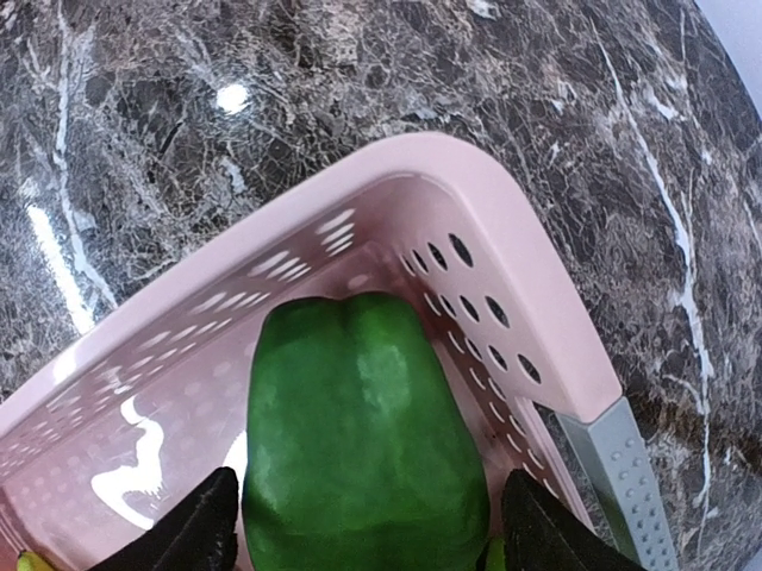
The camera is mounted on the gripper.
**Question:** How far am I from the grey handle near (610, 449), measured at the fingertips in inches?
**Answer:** 2in

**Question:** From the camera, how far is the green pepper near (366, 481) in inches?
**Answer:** 3in

